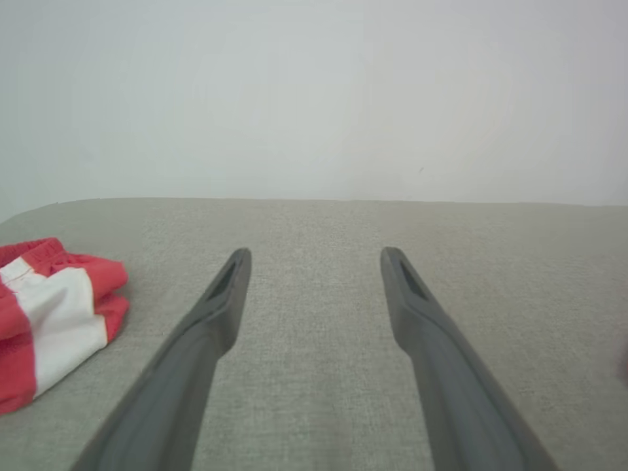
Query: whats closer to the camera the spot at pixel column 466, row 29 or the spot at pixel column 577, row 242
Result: spot at pixel column 577, row 242
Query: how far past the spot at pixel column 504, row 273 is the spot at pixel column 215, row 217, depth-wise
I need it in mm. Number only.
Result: 76
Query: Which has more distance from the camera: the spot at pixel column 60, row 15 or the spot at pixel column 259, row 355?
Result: spot at pixel column 60, row 15
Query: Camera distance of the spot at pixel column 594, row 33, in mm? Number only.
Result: 485
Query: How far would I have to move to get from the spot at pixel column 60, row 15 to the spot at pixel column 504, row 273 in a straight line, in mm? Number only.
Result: 640
